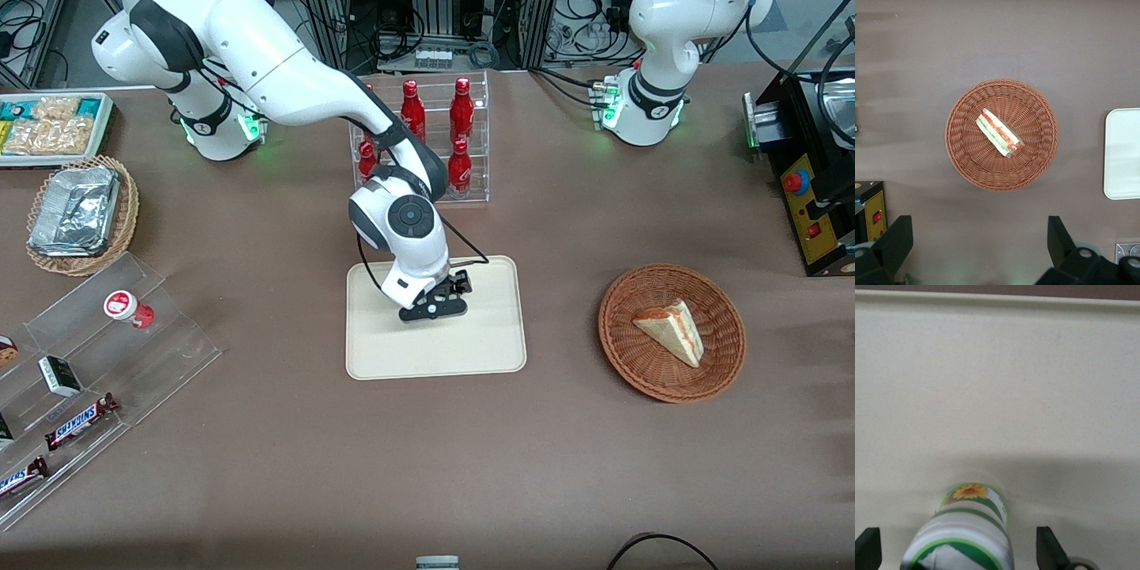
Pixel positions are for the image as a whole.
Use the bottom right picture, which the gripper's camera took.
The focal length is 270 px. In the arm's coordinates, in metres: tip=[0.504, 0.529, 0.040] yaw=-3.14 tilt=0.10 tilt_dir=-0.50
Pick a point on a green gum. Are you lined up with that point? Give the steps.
Green gum: at (968, 548)
Spot straight below the gripper: (959, 529)
Gap right in the image ~ 0.010 m
Gap up in the image ~ 0.007 m, after correcting for the viewing angle (in raw pixels, the point is below the landing spot)
Image right, in the arm's axes = (cos(yaw), sin(yaw)) = (cos(-3.14), sin(-3.14)) = (-1.000, -0.002)
Image up, in the arm's axes = (-sin(yaw), cos(yaw)) = (0.002, -1.000)
Move = gap right * image right + gap up * image up = 0.010 * (-1.000, -0.002) + 0.007 * (0.002, -1.000) = (-0.010, -0.007) m
New position = tip + move = (0.504, 0.529) + (-0.010, -0.007) = (0.494, 0.522) m
Distance to move = sqrt((-0.010)**2 + (-0.007)**2) = 0.012 m
Lined up (within 0.02 m)? 0.012 < 0.02, so yes
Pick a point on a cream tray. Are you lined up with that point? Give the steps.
Cream tray: at (856, 376)
Spot straight below the gripper: (959, 529)
Gap right in the image ~ -0.083 m
Gap up in the image ~ 0.098 m
Image right, in the arm's axes = (cos(yaw), sin(yaw)) = (cos(-3.14), sin(-3.14)) = (-1.000, -0.002)
Image up, in the arm's axes = (-sin(yaw), cos(yaw)) = (0.002, -1.000)
Move = gap right * image right + gap up * image up = -0.083 * (-1.000, -0.002) + 0.098 * (0.002, -1.000) = (0.083, -0.098) m
New position = tip + move = (0.504, 0.529) + (0.083, -0.098) = (0.587, 0.431) m
Distance to move = sqrt(0.083**2 + (-0.098)**2) = 0.128 m
Lined up (within 0.02 m)? 0.128 >= 0.02, so no
